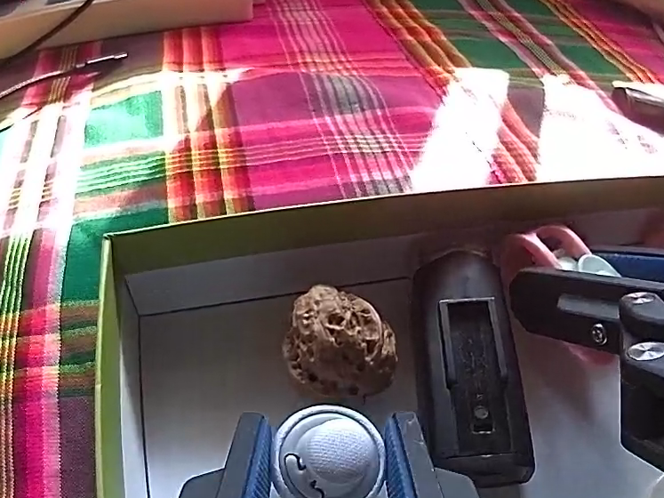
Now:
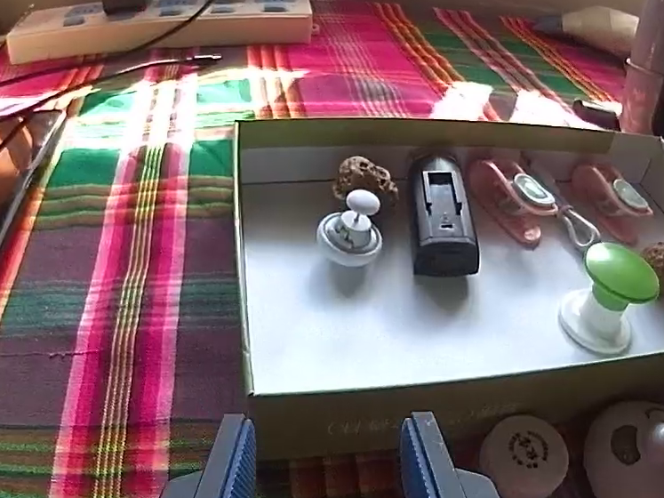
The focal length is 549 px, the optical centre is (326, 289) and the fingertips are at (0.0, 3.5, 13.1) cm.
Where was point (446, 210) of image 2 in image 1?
[482, 393]
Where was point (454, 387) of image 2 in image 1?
out of view
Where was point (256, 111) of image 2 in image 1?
[168, 154]
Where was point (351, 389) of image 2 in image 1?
out of view
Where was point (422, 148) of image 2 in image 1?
[432, 236]
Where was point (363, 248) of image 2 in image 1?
out of view
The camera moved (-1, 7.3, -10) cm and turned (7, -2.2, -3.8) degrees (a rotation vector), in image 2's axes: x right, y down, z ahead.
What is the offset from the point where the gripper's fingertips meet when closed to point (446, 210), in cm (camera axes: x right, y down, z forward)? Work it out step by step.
In image 1: (482, 393)
Lens distortion: small
Without the rotation = (482, 393) rotated by (-7, 2.2, 3.8) degrees = (501, 478)
Disparity in y = 478 − 210 = 268 px
Pixels from centre = 478 − 289 = 189 px
Depth = (focal length × move down − pixels from centre × move ahead) ÷ disparity = (549 × 7.3 − 189 × (-10)) ÷ 268 = (4007.7 − (-1890)) ÷ 268 = 5897.7 ÷ 268 = 22.0 cm
Right of the camera ≈ 4.9 cm
Down from the camera ≈ -3.3 cm
From the fingertips = (right, down, depth) − fingertips = (4.9, -3.3, 22.0) − (0.0, 3.5, 13.1) = (4.9, -6.8, 8.9) cm
Would closing now pinch that exact spot? no
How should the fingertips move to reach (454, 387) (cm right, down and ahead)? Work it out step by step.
In image 1: out of view, so can't triangulate
Depth by eye ≈ 14.2 cm
Right of the camera = (x − centre x) × depth ÷ focal length = (454 − 326) × 14.2 ÷ 549 = 3.3 cm
Down from the camera = (y − centre y) × depth ÷ focal length = (387 − 289) × 14.2 ÷ 549 = 2.5 cm
From the fingertips = (right, down, depth) − fingertips = (3.3, 2.5, 14.2) − (0.0, 3.5, 13.1) = (3.3, -1.0, 1.1) cm
Would closing now pinch that exact spot? maybe
